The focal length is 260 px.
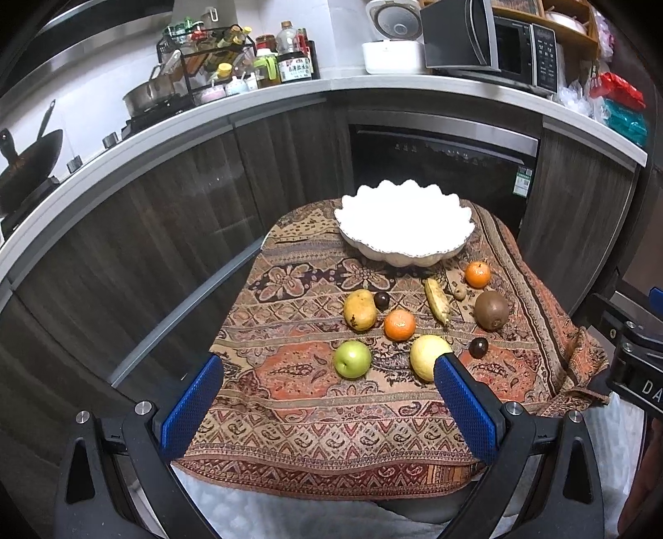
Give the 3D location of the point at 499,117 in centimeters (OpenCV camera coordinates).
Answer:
(43.4, -41.3, 43.4)

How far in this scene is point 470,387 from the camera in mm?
78

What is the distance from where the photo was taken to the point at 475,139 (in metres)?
0.518

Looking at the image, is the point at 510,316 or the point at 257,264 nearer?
the point at 510,316

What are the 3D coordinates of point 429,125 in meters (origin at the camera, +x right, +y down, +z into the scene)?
(0.286, -0.438, 0.575)

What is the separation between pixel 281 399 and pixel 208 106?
1.810 ft

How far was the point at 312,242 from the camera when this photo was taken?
0.540 metres

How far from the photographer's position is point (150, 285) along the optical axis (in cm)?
45.7

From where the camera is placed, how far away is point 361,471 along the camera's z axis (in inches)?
9.45

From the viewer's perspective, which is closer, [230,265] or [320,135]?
[230,265]

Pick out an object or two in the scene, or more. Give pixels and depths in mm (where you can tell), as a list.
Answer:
- yellow lemon [427,355]: 282 mm
- patterned cloth [290,398]: 311 mm
- brown kiwi [491,310]: 314 mm
- mango [359,309]: 364 mm
- wok [25,162]
- white scalloped bowl [404,222]: 554 mm

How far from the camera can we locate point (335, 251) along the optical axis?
52.4cm

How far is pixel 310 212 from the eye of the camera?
65.4 centimetres

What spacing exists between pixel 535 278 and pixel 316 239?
47.3cm

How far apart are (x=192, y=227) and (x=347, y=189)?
602 mm

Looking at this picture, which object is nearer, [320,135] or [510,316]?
[510,316]

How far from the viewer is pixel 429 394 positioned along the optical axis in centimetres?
28.3

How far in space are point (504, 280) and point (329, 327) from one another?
1.108 ft
